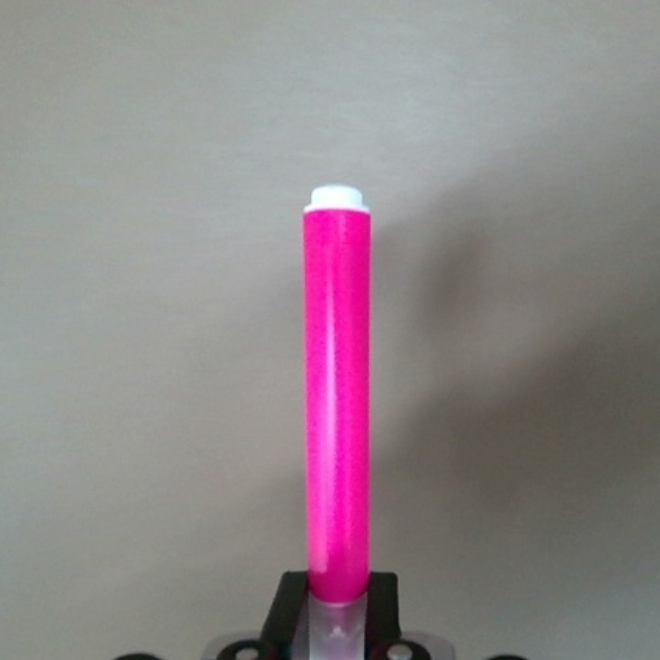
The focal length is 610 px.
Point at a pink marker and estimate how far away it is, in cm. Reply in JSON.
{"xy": [337, 217], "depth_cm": 12.7}
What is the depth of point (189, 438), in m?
0.243
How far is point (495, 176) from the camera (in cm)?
19.9
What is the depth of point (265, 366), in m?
0.229
